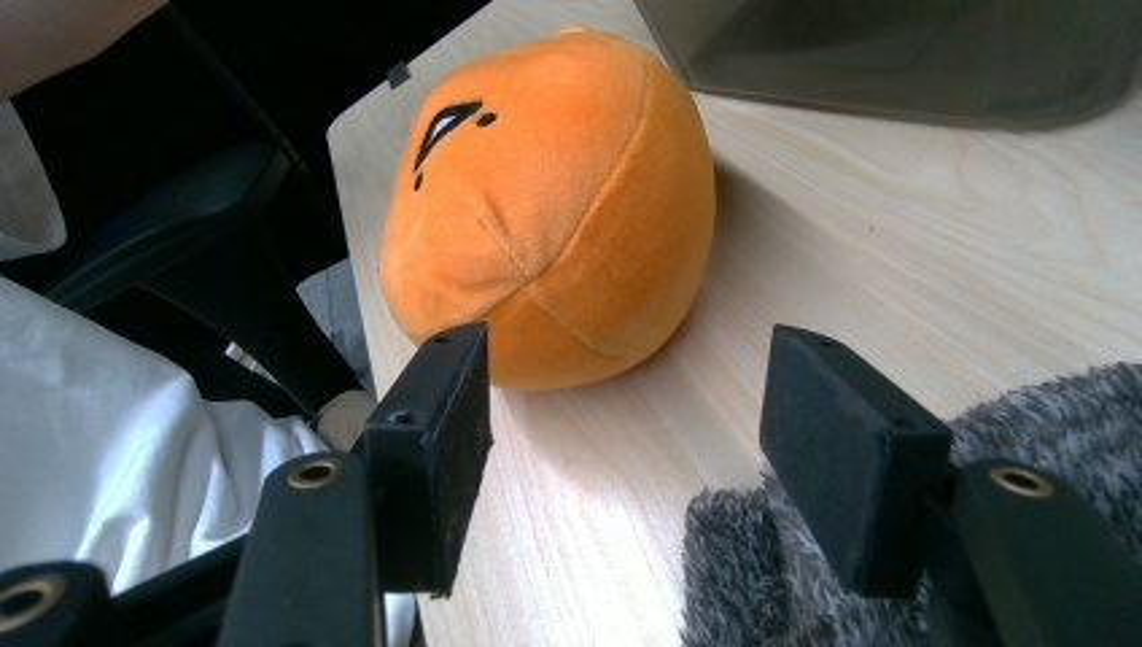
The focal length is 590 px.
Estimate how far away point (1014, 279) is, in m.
0.173
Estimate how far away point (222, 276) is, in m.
0.459
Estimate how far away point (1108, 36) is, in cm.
20.5
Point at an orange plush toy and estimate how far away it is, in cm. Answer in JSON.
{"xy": [553, 203], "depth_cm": 15.3}
